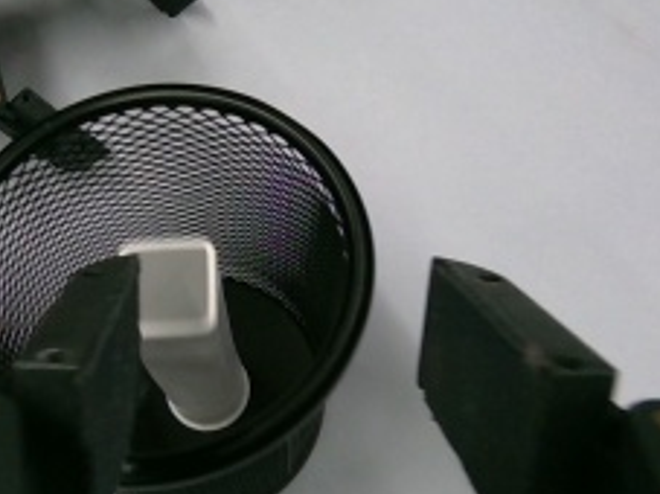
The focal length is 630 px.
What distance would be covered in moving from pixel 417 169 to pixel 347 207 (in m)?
0.13

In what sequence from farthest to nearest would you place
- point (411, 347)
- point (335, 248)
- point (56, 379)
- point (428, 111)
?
1. point (428, 111)
2. point (411, 347)
3. point (335, 248)
4. point (56, 379)

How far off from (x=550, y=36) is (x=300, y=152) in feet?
0.66

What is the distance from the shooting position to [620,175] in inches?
10.38

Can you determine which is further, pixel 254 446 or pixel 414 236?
pixel 414 236

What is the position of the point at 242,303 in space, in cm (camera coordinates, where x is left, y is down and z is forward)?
(3.1, 2.0, 21.7)

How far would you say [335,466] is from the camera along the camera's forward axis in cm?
20.2

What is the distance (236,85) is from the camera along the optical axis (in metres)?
0.28

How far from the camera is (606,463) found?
0.08m

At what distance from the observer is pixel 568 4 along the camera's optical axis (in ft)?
1.01

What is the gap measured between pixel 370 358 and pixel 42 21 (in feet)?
0.73

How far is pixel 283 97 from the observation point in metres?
0.27

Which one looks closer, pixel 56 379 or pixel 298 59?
pixel 56 379

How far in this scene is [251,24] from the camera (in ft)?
0.96

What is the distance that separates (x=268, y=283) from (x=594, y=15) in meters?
0.20

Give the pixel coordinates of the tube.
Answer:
[187, 329]

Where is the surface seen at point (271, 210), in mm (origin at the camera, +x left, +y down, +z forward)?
(16, -10, 169)

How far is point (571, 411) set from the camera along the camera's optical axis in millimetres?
76

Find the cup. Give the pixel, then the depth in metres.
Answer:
(42,199), 0.147 metres
